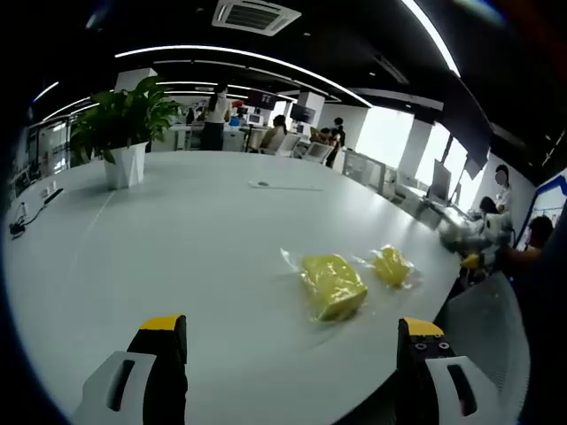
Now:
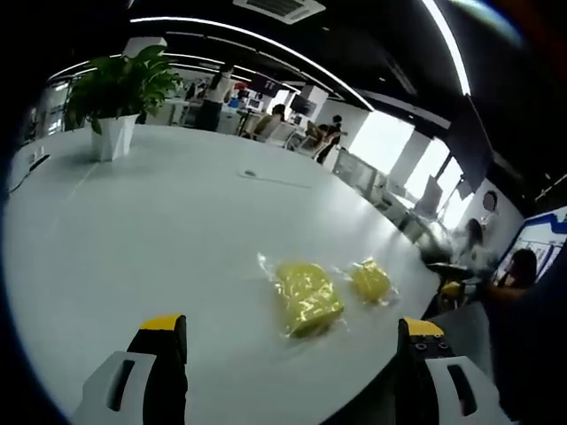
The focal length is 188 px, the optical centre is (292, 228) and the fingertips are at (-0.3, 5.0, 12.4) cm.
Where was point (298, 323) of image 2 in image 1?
[326, 306]
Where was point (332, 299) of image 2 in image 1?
[356, 283]
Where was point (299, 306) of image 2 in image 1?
[326, 290]
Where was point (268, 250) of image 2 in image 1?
[289, 247]
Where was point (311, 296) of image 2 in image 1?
[335, 281]
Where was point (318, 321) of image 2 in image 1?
[345, 305]
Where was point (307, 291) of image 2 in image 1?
[331, 277]
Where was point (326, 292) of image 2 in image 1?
[350, 277]
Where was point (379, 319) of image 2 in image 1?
[403, 301]
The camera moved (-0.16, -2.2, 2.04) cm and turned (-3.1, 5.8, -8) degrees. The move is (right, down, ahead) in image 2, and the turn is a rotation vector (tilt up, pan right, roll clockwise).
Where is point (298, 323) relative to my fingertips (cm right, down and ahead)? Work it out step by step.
Match in image 1: (326, 306)
Lens distortion: too large to triangulate
Estimated depth: about 19.9 cm
Right of the camera: about 0.6 cm
Down from the camera: about 11.1 cm
From the fingertips = (right, down, depth) - fingertips = (0.6, 11.1, 19.9) - (-0.3, 5.0, 12.4) = (0.9, 6.1, 7.5) cm
Would the fingertips close on that exact spot? no
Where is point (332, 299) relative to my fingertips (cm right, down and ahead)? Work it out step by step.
Match in image 1: (356, 283)
Lens distortion: small
With the camera's turn undone = (356, 283) rotated by (3.1, -5.8, 8) degrees = (328, 278)
Disparity in y = 278 - 299 = -21 px
Pixels from centre = 278 - 228 = 50 px
Depth = (focal length * move down - pixels from centre * move ahead) / disparity = (188 * (-2.2) - 50 * 2.04) / (-21) = (-413.6 - 102) / (-21) = -515.6 / (-21) = 24.6 cm
Right of the camera: about 5.6 cm
Down from the camera: about 10.0 cm
From the fingertips = (right, down, depth) - fingertips = (5.6, 10.0, 24.6) - (-0.3, 5.0, 12.4) = (5.9, 5.0, 12.2) cm
Would the fingertips close on that exact spot? no
